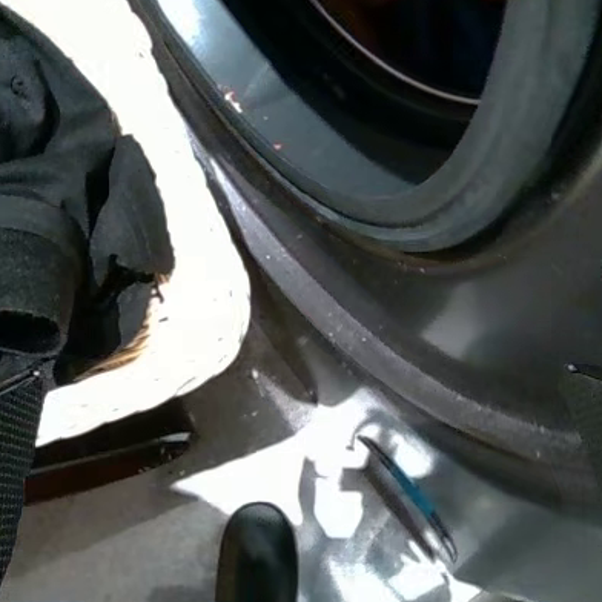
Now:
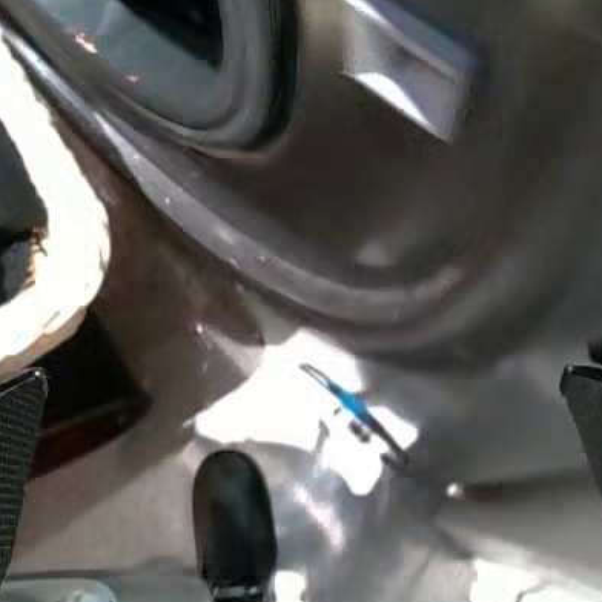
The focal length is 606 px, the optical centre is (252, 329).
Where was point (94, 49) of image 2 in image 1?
[239, 109]
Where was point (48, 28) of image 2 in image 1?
[200, 82]
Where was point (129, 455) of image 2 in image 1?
[164, 487]
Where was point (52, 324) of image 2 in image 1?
[185, 388]
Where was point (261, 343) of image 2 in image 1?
[314, 401]
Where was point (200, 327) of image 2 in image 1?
[255, 373]
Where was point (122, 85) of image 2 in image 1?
[262, 148]
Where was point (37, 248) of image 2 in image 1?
[154, 292]
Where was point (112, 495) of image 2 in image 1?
[140, 524]
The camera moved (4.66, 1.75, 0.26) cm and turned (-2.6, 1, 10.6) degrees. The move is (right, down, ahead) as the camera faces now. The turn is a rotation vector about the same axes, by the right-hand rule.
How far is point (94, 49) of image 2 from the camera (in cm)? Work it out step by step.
Match in image 1: (239, 109)
Lens distortion: small
Corrected for the turn = (239, 109) rotated by (2.6, -1, -10.6) degrees = (185, 85)
Parallax in x = 185 - 94 = 91 px
Pixels from centre = 185 - 252 = -67 px
Depth = (focal length * move right - pixels from centre * move ahead) / parallax = (606 * 4.66 - (-67) * 0.26) / 91 = (2823.96 - (-17.42)) / 91 = 2841.38 / 91 = 31.2 cm
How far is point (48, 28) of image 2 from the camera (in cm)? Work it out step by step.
Match in image 1: (200, 82)
Lens distortion: small
Corrected for the turn = (200, 82) rotated by (2.6, -1, -10.6) degrees = (140, 64)
Parallax in x = 140 - 48 = 92 px
Pixels from centre = 140 - 252 = -112 px
Depth = (focal length * move right - pixels from centre * move ahead) / parallax = (606 * 4.66 - (-112) * 0.26) / 92 = (2823.96 - (-29.12)) / 92 = 2853.08 / 92 = 31.0 cm
